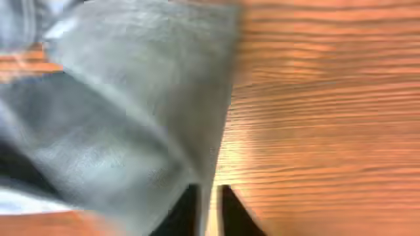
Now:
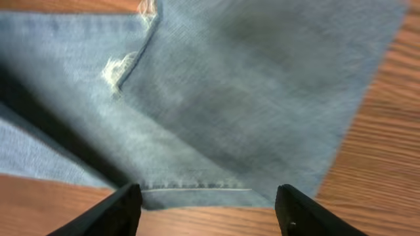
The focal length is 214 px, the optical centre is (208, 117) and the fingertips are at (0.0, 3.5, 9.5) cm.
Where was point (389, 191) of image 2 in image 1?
[313, 150]
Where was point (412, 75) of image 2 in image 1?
[286, 54]
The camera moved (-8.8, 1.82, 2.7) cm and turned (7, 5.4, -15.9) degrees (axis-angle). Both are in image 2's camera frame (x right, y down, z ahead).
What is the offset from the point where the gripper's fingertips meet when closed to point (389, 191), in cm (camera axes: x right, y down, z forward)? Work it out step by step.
In image 1: (313, 150)
Lens distortion: small
With the camera's turn undone = (313, 150) rotated by (-7, -5.4, 15.9) degrees = (276, 200)
Parallax in x = 276 - 389 = -113 px
Pixels from centre = 276 - 208 = 68 px
Depth = (focal length × move right - pixels from centre × move ahead) / parallax = (214 × (-8.8) - 68 × 2.7) / (-113) = (-1883.2 - 183.6) / (-113) = -2066.8 / (-113) = 18.3 cm
Right of the camera ≈ 15.8 cm
Down from the camera ≈ 6.4 cm
Offset = (right, down, depth) - fingertips = (15.8, 6.4, 18.3) - (0.0, 3.5, 9.5) = (15.8, 2.9, 8.8) cm
Between the fingers? no
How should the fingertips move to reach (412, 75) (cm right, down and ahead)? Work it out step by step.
In image 1: (286, 54)
Lens distortion: small
With the camera's turn undone = (286, 54) rotated by (-7, -5.4, 15.9) degrees = (273, 102)
Parallax in x = 273 - 412 = -139 px
Pixels from centre = 273 - 208 = 65 px
Depth = (focal length × move right - pixels from centre × move ahead) / parallax = (214 × (-8.8) - 65 × 2.7) / (-139) = (-1883.2 - 175.5) / (-139) = -2058.7 / (-139) = 14.8 cm
Right of the camera ≈ 14.3 cm
Down from the camera ≈ -3.0 cm
Offset = (right, down, depth) - fingertips = (14.3, -3.0, 14.8) - (0.0, 3.5, 9.5) = (14.3, -6.5, 5.3) cm
Between the fingers? no
